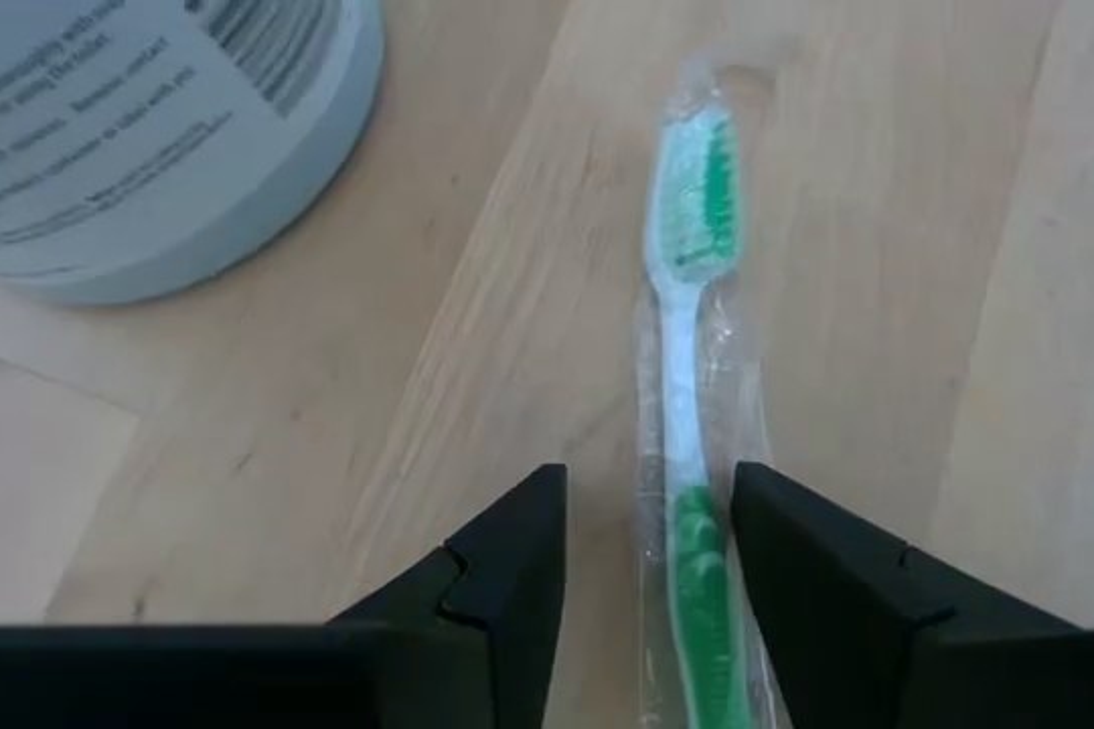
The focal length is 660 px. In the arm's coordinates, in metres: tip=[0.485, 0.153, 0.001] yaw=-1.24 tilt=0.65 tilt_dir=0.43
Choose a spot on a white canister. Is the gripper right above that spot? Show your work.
White canister: pixel (136, 122)
Going straight down, the gripper lands at: (647, 485)
Error right in the image ~ -0.069 m
Error up in the image ~ 0.045 m
Image right, in the arm's axes = (cos(yaw), sin(yaw)) = (cos(-1.24), sin(-1.24)) = (0.325, -0.946)
Image up, in the arm's axes = (-sin(yaw), cos(yaw)) = (0.946, 0.325)
Move = error right * image right + error up * image up = -0.069 * (0.325, -0.946) + 0.045 * (0.946, 0.325) = (0.020, 0.080) m
New position = tip + move = (0.485, 0.153) + (0.020, 0.080) = (0.505, 0.233) m
Distance to move = sqrt(0.020**2 + 0.080**2) = 0.082 m
Lined up (within 0.02 m)? 0.082 >= 0.02, so no
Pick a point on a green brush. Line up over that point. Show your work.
Green brush: pixel (687, 385)
Going straight down, the gripper lands at: (647, 485)
Error right in the image ~ 0.007 m
Error up in the image ~ 0.014 m
Image right, in the arm's axes = (cos(yaw), sin(yaw)) = (cos(-1.24), sin(-1.24)) = (0.325, -0.946)
Image up, in the arm's axes = (-sin(yaw), cos(yaw)) = (0.946, 0.325)
Move = error right * image right + error up * image up = 0.007 * (0.325, -0.946) + 0.014 * (0.946, 0.325) = (0.016, -0.002) m
New position = tip + move = (0.485, 0.153) + (0.016, -0.002) = (0.501, 0.151) m
Distance to move = sqrt(0.016**2 + (-0.002)**2) = 0.016 m
Lined up before moving (within 0.02 m)? 0.016 < 0.02, so yes
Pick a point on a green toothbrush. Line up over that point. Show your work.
Green toothbrush: pixel (691, 345)
Going straight down, the gripper lands at: (647, 485)
Error right in the image ~ 0.007 m
Error up in the image ~ 0.022 m
Image right, in the arm's axes = (cos(yaw), sin(yaw)) = (cos(-1.24), sin(-1.24)) = (0.325, -0.946)
Image up, in the arm's axes = (-sin(yaw), cos(yaw)) = (0.946, 0.325)
Move = error right * image right + error up * image up = 0.007 * (0.325, -0.946) + 0.022 * (0.946, 0.325) = (0.023, 0.001) m
New position = tip + move = (0.485, 0.153) + (0.023, 0.001) = (0.508, 0.154) m
Distance to move = sqrt(0.023**2 + 0.001**2) = 0.023 m
Lined up before moving (within 0.02 m)? 0.023 >= 0.02, so no
